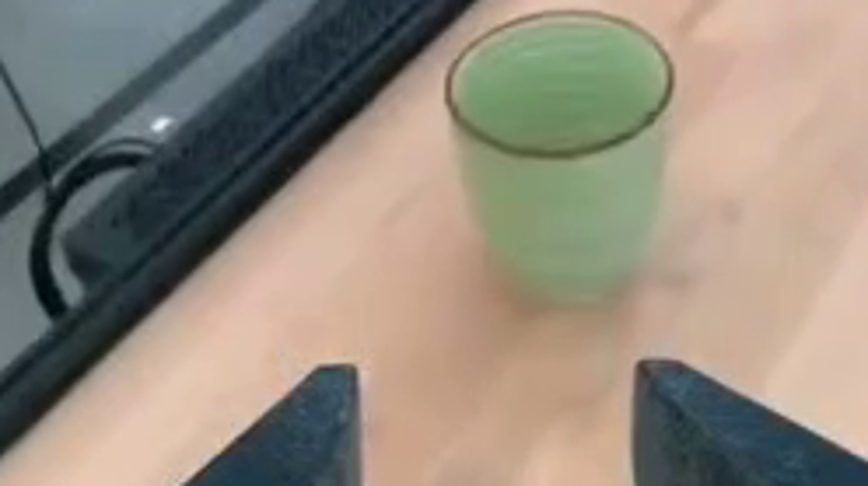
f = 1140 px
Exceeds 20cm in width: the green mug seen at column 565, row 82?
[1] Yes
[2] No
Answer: 2
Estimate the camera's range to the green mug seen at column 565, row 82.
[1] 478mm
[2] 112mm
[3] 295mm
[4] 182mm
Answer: 1
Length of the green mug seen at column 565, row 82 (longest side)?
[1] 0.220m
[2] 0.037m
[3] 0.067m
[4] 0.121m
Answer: 4
